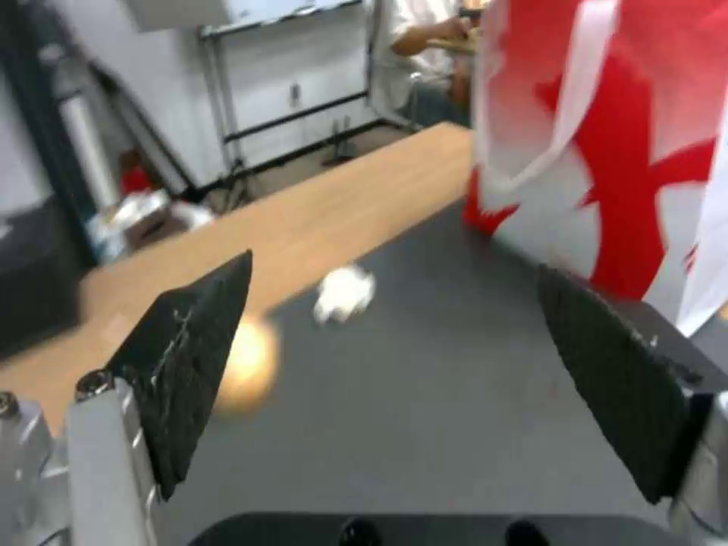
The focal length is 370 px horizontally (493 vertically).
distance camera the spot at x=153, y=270 Maybe 56 cm.
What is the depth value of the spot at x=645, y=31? Roughly 28 cm.
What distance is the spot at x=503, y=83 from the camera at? It's roughly 40 cm from the lens.
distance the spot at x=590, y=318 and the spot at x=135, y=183 Best guess: 270 cm.
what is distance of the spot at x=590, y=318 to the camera The camera is 10 cm from the spot at x=590, y=318.
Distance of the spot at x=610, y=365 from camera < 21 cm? yes
